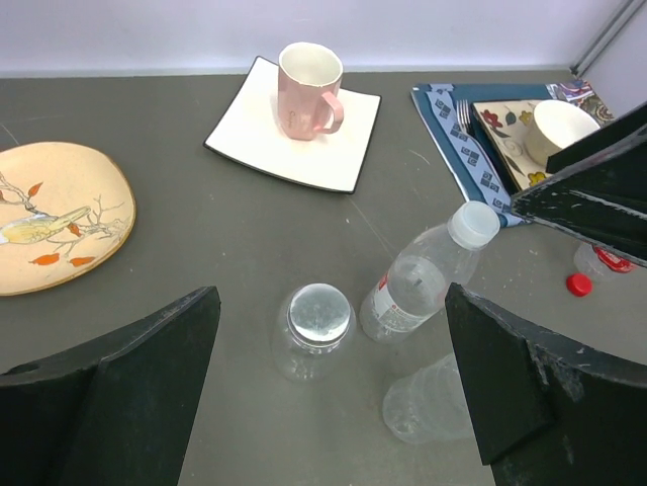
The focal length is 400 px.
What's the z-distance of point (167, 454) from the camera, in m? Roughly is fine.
0.11 m.

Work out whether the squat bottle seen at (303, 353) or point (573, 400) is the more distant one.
The squat bottle seen at (303, 353) is further away.

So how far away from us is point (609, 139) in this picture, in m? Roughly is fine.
Somewhere near 0.25 m.

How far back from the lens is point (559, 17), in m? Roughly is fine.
It's 0.75 m away.

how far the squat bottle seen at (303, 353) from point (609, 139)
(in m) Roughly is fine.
I'd say 0.27 m.

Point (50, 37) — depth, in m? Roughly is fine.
Looks like 0.56 m.

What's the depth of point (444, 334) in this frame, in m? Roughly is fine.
0.48 m.

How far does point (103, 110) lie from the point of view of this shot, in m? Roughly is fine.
Roughly 0.56 m from the viewpoint.

